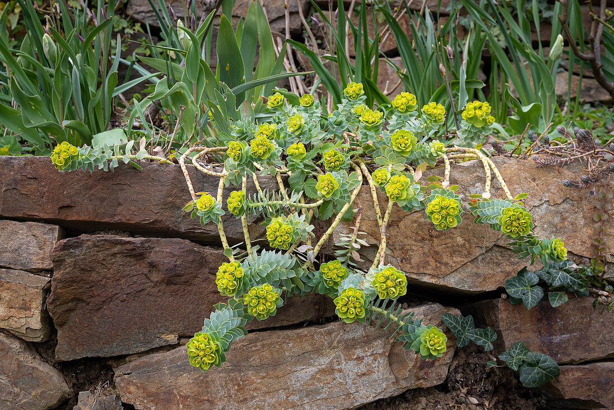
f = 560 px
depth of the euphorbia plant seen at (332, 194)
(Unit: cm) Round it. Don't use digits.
Seventy-seven centimetres

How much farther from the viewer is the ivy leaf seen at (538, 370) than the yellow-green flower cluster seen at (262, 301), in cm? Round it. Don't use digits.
Sixteen centimetres

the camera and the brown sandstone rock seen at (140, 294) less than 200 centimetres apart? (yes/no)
Yes

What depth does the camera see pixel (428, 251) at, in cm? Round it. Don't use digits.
Ninety-four centimetres

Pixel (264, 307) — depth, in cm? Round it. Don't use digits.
Seventy-four centimetres

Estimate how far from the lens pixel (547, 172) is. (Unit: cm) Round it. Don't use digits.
Ninety-eight centimetres

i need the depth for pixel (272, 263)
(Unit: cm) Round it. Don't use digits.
Seventy-eight centimetres

